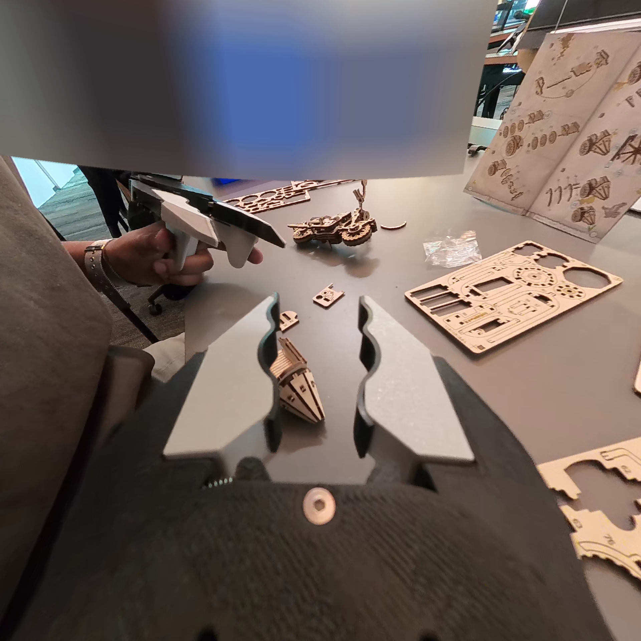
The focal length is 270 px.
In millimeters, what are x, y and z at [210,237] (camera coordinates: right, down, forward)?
(-83, -62, 203)

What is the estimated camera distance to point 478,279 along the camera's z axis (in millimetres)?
265

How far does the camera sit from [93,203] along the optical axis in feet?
10.773

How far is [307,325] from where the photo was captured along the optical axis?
10.29 inches

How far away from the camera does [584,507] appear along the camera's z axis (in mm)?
138

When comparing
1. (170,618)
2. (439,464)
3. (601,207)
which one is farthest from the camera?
(601,207)

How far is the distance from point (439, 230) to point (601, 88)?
0.191 m

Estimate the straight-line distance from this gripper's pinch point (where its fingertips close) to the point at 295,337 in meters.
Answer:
0.107

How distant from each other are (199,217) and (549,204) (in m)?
0.381

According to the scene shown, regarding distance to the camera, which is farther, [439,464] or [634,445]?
[634,445]

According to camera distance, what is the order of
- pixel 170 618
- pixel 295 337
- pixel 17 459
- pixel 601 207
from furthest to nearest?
pixel 601 207 → pixel 295 337 → pixel 17 459 → pixel 170 618

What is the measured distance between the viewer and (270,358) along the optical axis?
0.106m

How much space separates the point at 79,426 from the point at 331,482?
18.1cm

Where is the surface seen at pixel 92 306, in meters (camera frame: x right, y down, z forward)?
(-0.198, -0.012, 0.234)

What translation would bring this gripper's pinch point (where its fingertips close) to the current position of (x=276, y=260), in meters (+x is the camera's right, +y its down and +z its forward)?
(-0.058, -0.064, 0.202)

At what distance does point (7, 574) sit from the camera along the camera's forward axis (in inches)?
5.57

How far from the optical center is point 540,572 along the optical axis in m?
0.045

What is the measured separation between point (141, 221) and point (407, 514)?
4.681 ft

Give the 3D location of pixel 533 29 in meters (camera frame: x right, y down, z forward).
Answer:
(0.266, -0.363, 0.336)

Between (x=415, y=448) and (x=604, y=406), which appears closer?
(x=415, y=448)

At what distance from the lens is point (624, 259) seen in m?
0.258

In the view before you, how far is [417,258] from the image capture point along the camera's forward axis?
31.1cm

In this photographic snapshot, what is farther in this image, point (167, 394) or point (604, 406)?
point (604, 406)

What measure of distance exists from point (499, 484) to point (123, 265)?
360 millimetres

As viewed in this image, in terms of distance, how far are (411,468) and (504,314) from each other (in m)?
0.216

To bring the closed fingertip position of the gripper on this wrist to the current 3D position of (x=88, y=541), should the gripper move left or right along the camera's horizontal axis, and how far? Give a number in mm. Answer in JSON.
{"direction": "left", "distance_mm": 42}

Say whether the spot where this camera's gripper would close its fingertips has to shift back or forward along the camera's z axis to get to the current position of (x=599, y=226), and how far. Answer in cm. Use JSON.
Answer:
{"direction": "forward", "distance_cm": 12.4}
